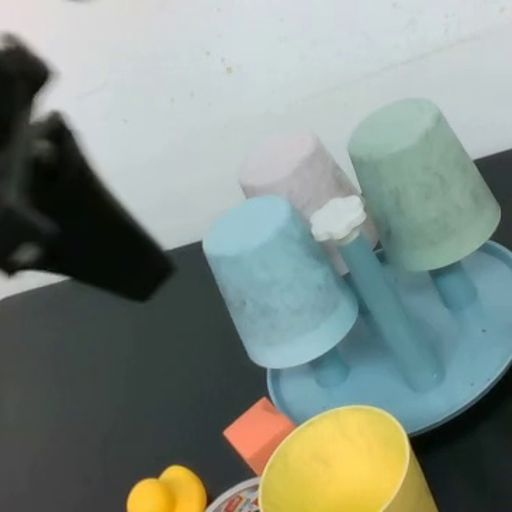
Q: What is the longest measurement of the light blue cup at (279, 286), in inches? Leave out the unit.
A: 3.9
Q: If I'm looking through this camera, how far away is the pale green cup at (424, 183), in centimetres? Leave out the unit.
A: 46.9
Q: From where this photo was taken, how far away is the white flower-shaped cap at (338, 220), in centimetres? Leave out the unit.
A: 43.7
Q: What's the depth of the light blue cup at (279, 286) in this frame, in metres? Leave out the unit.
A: 0.461
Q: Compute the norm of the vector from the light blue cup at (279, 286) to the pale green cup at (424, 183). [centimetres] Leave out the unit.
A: 9.8
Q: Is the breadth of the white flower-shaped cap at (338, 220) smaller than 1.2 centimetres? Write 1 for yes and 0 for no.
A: 0
